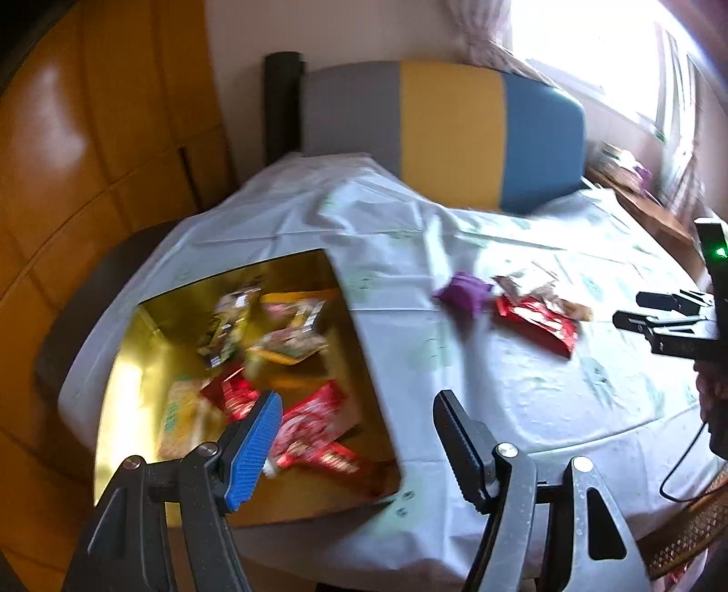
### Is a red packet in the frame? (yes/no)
yes

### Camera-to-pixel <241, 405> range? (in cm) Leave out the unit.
20.9

